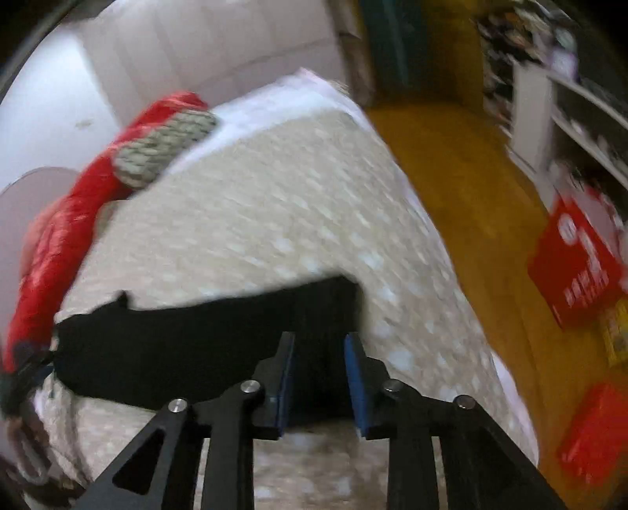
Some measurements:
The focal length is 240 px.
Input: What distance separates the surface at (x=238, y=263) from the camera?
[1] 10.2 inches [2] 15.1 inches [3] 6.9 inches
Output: [1]
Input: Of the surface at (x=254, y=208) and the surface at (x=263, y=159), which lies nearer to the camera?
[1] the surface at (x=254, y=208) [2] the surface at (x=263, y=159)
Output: [1]
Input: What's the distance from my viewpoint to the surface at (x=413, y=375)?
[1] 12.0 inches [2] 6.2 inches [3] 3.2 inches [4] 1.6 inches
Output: [2]
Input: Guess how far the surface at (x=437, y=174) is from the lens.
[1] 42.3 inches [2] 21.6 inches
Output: [1]
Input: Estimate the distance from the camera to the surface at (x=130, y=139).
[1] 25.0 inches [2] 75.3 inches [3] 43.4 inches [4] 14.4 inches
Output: [1]
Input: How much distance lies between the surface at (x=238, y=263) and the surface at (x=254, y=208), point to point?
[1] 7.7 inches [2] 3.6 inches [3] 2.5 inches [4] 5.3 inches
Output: [2]
